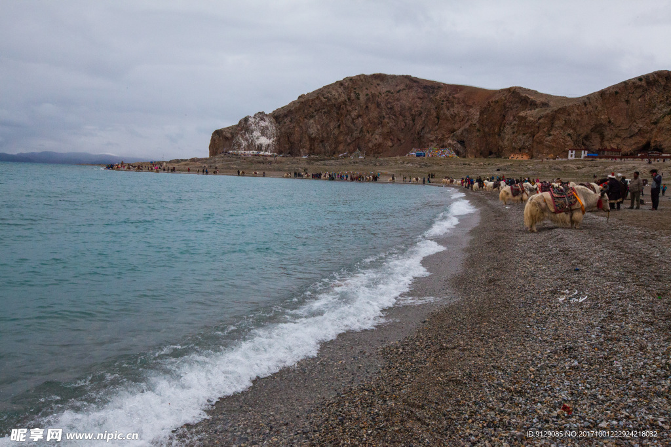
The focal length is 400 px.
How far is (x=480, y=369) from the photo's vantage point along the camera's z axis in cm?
521

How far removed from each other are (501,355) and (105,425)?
503cm

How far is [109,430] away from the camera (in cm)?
449

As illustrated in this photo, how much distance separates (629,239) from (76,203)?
3439 centimetres

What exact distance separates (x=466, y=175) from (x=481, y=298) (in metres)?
67.6

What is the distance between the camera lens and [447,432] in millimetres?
3979

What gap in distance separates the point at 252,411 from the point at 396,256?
31.2ft

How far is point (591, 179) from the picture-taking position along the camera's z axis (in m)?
47.2

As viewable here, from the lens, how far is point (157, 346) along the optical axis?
22.0ft

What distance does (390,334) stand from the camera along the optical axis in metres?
7.01

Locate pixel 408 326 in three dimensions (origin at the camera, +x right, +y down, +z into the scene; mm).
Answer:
(1336, 1881, 7328)

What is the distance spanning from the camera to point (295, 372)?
228 inches

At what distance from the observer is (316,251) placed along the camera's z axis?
14836 mm

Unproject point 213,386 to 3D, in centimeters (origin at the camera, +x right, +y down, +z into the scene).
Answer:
(-165, 221, 542)

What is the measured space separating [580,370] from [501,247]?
9520mm

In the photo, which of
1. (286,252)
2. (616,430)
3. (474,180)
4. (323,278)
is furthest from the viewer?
(474,180)

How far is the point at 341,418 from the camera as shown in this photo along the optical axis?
4488 millimetres

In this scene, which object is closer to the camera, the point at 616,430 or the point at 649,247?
the point at 616,430

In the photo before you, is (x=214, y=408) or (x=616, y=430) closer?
(x=616, y=430)

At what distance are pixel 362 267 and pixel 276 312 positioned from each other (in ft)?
14.6

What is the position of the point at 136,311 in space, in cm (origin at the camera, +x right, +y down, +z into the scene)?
(-417, 185, 840)

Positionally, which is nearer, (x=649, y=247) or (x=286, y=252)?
(x=649, y=247)

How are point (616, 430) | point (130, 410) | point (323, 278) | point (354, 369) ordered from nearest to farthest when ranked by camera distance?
point (616, 430), point (130, 410), point (354, 369), point (323, 278)
